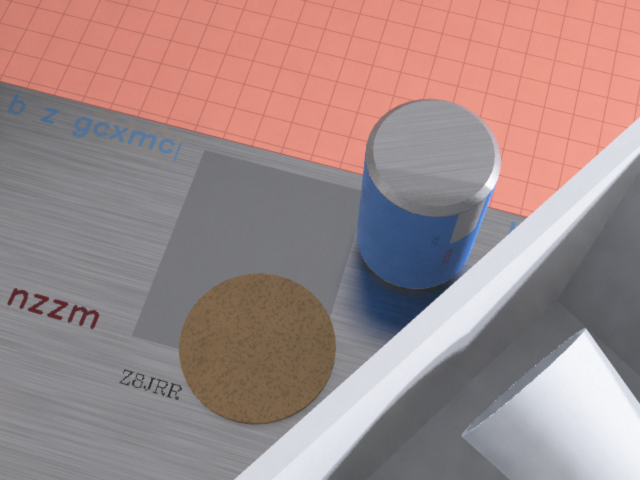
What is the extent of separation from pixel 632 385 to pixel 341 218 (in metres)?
0.207

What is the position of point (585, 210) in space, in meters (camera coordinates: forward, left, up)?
(0.415, -0.115, 0.013)

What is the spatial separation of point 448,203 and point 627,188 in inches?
3.62

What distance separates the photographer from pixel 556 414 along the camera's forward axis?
0.386 metres

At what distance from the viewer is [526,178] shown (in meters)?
1.690

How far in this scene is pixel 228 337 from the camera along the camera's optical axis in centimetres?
58.5

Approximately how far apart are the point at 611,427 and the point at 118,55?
1.545 metres

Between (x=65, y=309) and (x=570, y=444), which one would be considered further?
(x=65, y=309)

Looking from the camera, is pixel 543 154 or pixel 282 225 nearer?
pixel 282 225

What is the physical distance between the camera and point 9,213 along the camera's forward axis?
0.623 meters

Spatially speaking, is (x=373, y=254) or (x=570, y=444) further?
(x=373, y=254)

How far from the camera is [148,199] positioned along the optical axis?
24.76 inches

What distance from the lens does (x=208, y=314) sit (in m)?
0.591

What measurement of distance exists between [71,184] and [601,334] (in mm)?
351

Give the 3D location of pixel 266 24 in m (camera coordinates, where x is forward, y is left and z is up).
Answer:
(1.824, 0.102, 0.410)

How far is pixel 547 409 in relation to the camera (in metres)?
0.386

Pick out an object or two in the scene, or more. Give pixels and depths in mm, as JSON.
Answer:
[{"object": "coaster", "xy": [257, 348], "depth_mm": 582}]

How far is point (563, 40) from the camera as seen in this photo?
181.7 cm
